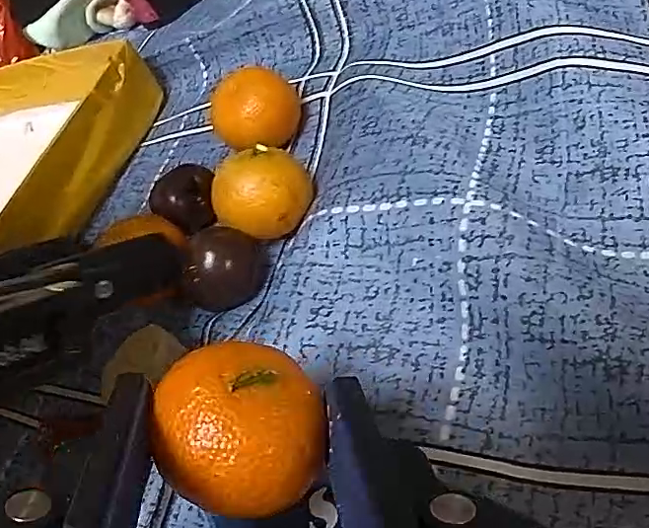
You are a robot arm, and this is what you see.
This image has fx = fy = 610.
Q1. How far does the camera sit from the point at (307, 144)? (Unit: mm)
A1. ~237 millimeters.

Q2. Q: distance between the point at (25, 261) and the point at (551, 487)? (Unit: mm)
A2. ~178 millimeters.

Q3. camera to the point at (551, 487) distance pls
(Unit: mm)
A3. ~123 millimeters.

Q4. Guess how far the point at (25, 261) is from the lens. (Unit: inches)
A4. ~7.6 inches.

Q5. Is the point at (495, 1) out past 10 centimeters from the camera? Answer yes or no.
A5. Yes.

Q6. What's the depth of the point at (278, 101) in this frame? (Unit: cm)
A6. ~22.8 centimeters.

